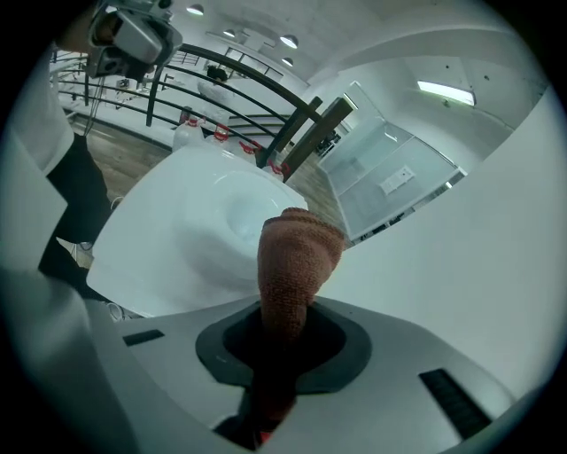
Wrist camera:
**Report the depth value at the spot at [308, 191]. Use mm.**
About 2573 millimetres

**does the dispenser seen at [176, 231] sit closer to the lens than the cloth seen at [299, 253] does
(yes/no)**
No

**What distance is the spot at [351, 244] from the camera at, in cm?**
About 239.6 centimetres

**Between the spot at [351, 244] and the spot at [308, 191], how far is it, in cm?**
About 132.3 centimetres

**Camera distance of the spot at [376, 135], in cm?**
About 267.9 centimetres

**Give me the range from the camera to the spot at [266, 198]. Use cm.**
About 20.0 centimetres

